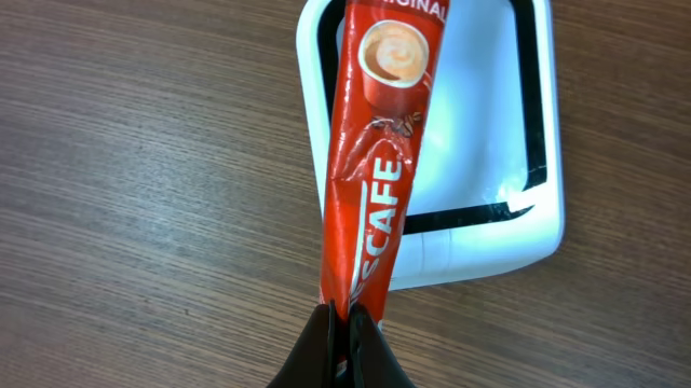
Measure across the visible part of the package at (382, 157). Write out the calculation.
Actual span: about 2.2 cm
Opposite edges: (329, 151), (417, 162)
Apparent span = sqrt((417 - 329)^2 + (162 - 151)^2) = 89 px
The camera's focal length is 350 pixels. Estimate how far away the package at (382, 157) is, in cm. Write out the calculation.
Distance from the camera = focal length * actual span / apparent span = 350 * 2.2 / 89 = 8.7 cm
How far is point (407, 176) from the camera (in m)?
0.086
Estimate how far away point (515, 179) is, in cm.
12.5
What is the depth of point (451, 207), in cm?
12.8
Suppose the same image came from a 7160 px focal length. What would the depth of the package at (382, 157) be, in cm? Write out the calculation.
Distance from the camera = focal length * actual span / apparent span = 7160 * 2.2 / 89 = 177.0 cm
